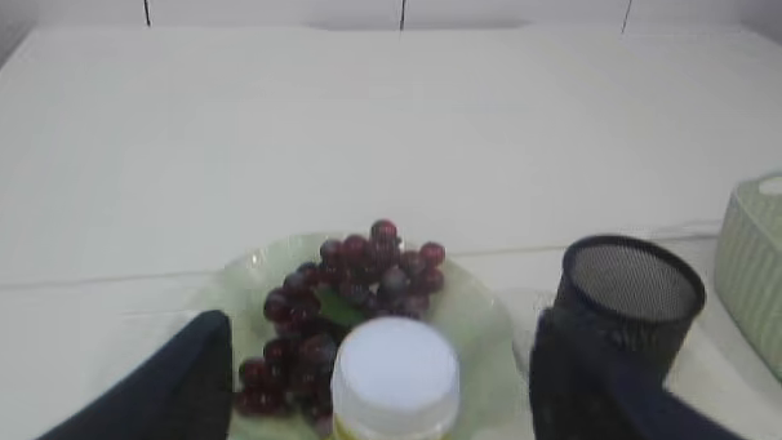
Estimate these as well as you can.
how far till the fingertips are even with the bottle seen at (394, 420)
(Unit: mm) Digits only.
49
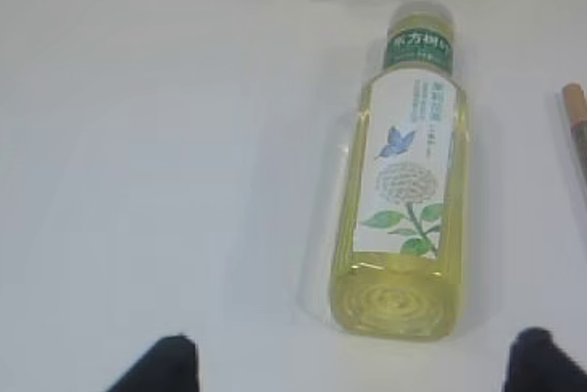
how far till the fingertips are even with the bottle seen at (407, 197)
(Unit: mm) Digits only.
234
